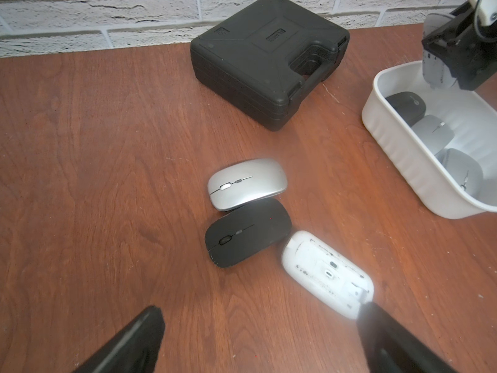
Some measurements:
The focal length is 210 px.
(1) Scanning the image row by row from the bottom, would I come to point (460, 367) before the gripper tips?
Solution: Yes.
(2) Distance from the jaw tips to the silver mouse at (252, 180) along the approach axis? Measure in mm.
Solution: Along the gripper's pointing direction, the silver mouse at (252, 180) lies ahead of the fingertips by 195 mm.
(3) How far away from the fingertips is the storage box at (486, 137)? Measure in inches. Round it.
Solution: Measured at the fingertips, my distance to the storage box at (486, 137) is 18 in.
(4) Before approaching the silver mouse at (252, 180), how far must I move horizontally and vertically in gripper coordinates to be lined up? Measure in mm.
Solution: The alignment correction needed for the silver mouse at (252, 180) in the tool frame is 15 mm left and 27 mm down.
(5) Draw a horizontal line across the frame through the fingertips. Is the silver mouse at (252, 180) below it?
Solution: No.
